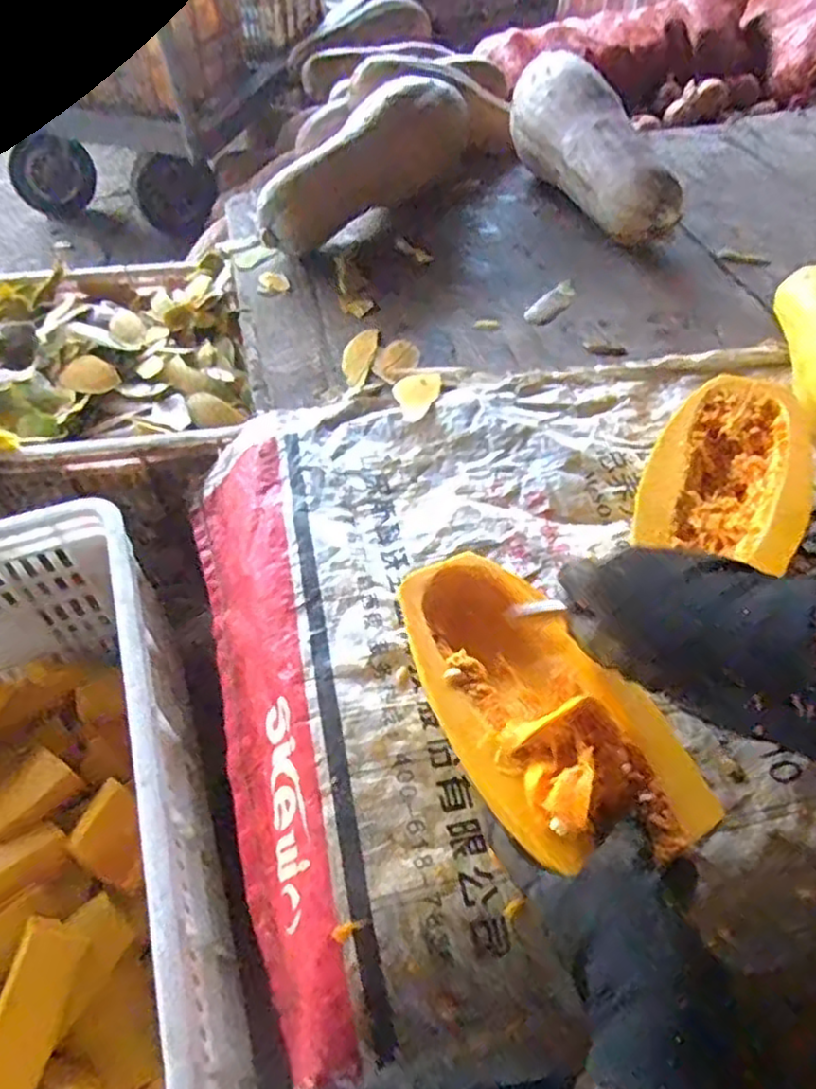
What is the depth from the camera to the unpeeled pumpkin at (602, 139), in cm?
89.4
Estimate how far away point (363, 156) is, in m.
0.826
